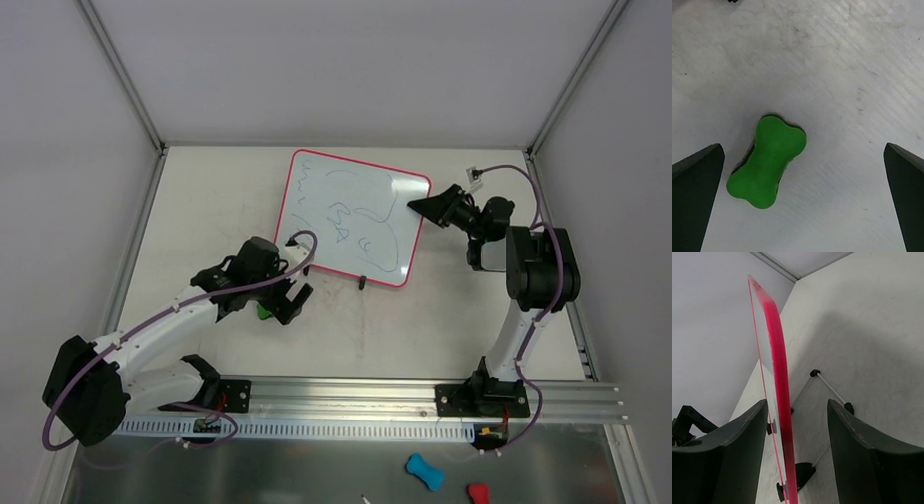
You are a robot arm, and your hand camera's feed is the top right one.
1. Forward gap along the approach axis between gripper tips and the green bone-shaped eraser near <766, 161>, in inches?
1.0 in
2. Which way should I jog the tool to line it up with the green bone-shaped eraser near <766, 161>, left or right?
Left
